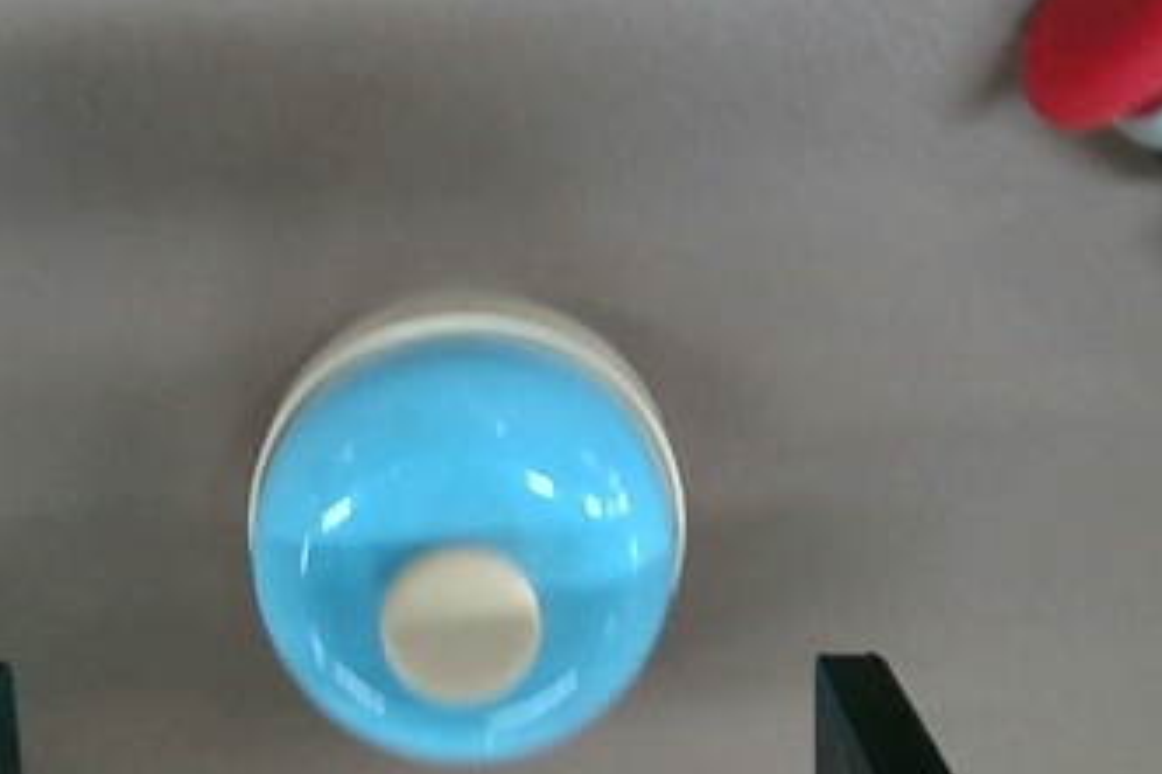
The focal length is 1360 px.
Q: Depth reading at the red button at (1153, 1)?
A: It's 165 mm away.
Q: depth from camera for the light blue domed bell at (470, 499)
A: Close to 170 mm.
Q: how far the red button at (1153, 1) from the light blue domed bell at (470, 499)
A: ~104 mm
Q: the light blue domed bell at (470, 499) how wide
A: Best guess: 57 mm.
